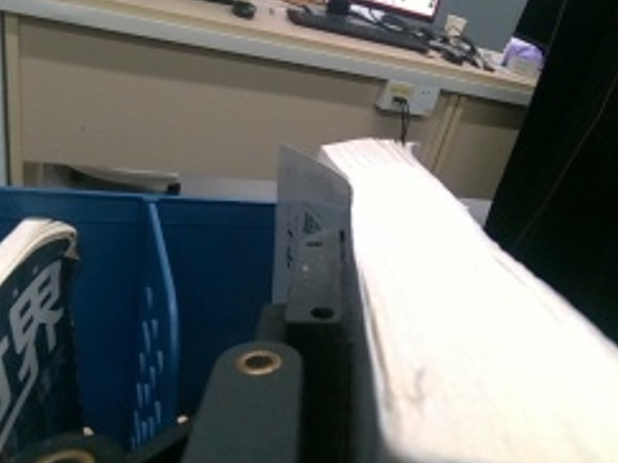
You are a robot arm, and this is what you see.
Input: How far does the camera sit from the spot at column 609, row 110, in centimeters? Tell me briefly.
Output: The spot at column 609, row 110 appears at a camera distance of 138.7 centimeters.
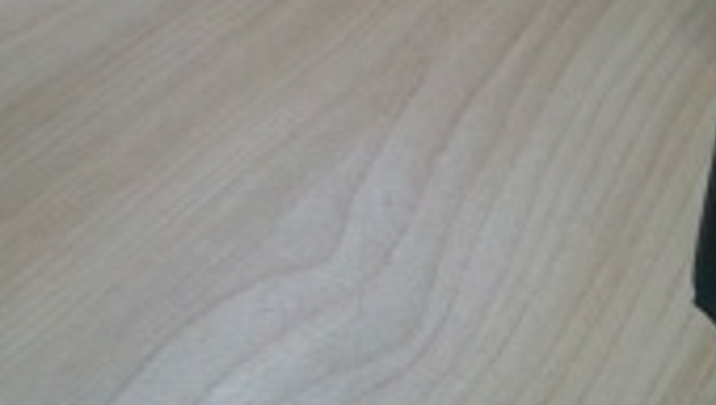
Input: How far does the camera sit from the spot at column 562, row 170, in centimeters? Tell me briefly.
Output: The spot at column 562, row 170 appears at a camera distance of 23.5 centimeters.
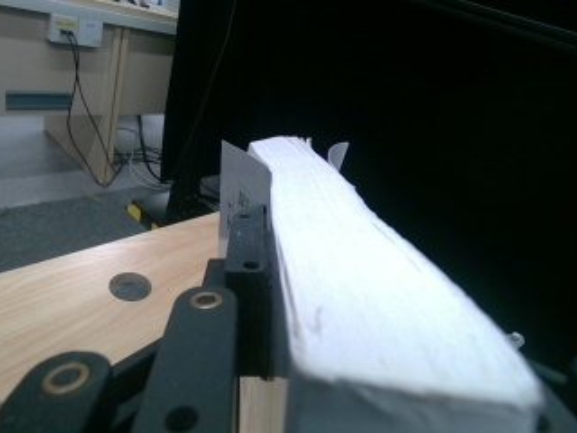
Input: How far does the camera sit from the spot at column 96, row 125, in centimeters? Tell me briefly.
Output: The spot at column 96, row 125 appears at a camera distance of 154.8 centimeters.
